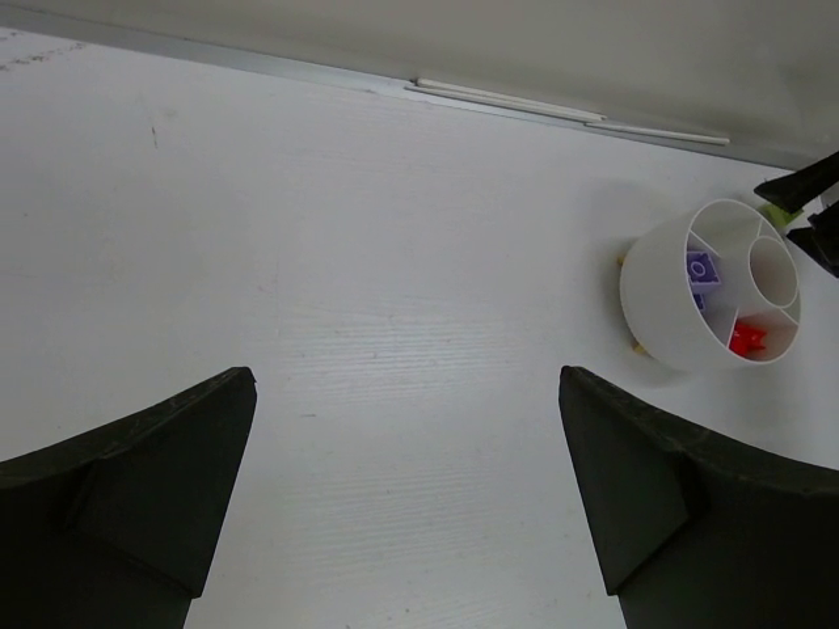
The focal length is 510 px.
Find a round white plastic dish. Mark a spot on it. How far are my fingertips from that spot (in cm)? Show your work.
Where the fingertips would meet: pixel (403, 377), depth: about 14.9 cm
Round white plastic dish: pixel (758, 295), depth: about 41.2 cm
Ahead = object depth - fingertip depth = 41.2 - 14.9 = 26.3 cm
Right of the fingertips: about 27.8 cm
Down from the fingertips: about -3.8 cm
Total distance = sqrt(ahead^2 + right^2 + down^2) = sqrt(26.3^2 + 27.8^2 + (-3.8)^2) = 38.5 cm
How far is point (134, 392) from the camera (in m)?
0.331
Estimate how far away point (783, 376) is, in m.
0.584
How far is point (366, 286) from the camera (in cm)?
40.8
